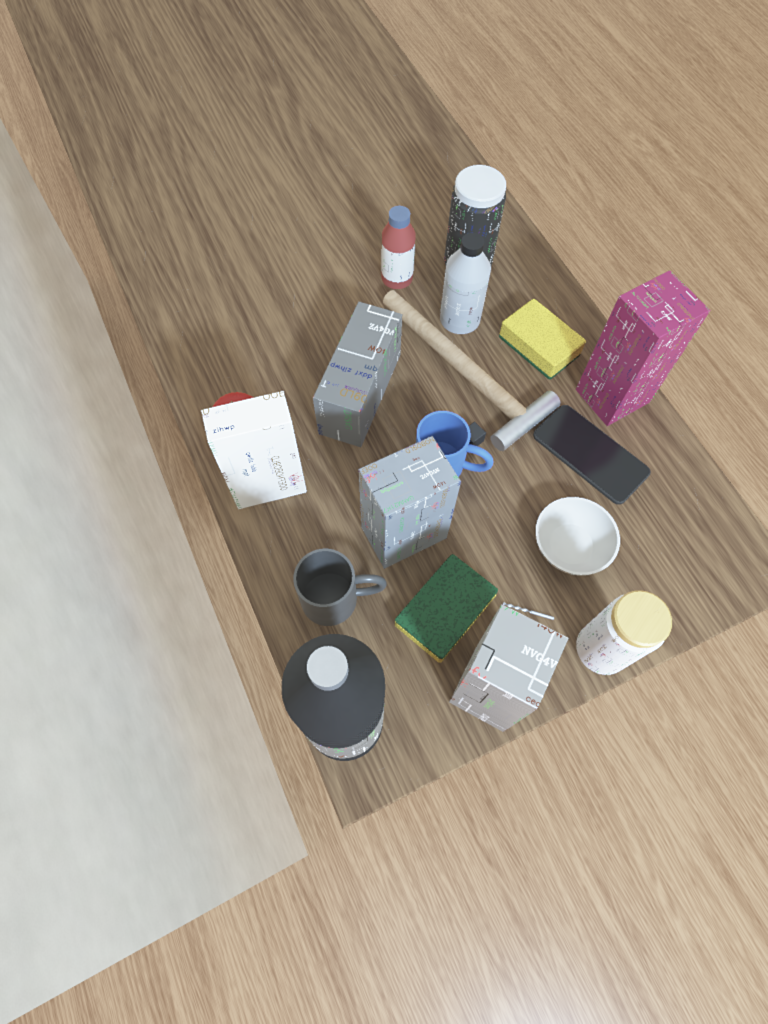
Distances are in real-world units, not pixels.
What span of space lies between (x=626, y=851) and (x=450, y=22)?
9.701ft

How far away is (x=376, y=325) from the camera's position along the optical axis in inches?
35.73

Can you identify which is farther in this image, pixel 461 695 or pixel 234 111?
pixel 234 111

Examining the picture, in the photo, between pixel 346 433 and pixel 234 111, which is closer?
pixel 346 433

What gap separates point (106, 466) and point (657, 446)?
815 millimetres

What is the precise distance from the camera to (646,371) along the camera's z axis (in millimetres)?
849

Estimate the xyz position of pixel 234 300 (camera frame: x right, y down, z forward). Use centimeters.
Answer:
(-22.8, -32.3, 103.8)

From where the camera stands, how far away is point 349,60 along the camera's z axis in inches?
50.20

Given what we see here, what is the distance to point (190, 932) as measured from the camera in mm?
1421

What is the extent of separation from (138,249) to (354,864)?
4.229 feet

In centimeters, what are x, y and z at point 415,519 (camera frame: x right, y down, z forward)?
(3.5, 0.8, 76.3)

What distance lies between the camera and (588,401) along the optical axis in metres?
0.962

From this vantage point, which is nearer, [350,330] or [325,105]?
[350,330]

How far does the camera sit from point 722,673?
1.654 meters

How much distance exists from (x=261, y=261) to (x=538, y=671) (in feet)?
2.545

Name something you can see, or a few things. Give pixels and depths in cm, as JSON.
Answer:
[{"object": "box", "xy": [407, 501], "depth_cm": 72.0}]

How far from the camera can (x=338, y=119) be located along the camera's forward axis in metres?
1.208

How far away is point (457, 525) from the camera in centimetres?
88.8
